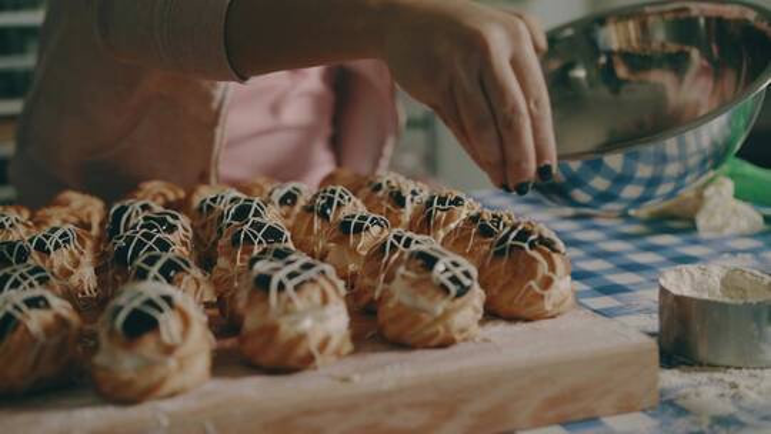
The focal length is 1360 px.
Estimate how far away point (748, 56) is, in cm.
79.2
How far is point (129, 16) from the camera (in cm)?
68.9
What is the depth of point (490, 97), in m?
0.57
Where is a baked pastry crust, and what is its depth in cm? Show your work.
Position in the image: (152, 344)
Edge pixels: (104, 396), (192, 299)
Size in pixels = sqrt((192 - 104)**2 + (396 - 299)**2) = 131 px
Real size ~ 5.2 cm
Distance from the camera = focal length * real size / size in pixels = 1360 * 5.2 / 131 = 54.0 cm
